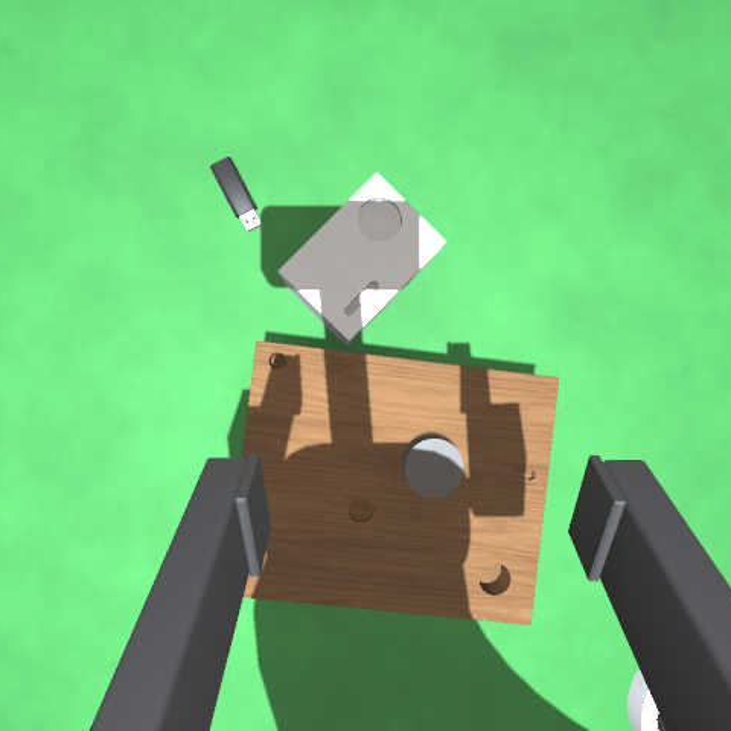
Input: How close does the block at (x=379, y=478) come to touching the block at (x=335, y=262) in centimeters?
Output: 0.7
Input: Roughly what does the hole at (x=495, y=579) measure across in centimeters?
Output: 1.9
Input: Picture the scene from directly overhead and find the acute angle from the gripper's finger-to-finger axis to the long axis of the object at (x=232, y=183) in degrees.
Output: 62
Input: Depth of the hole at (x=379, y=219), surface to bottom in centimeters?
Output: 0.4
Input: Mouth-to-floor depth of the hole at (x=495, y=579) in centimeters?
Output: 1.7
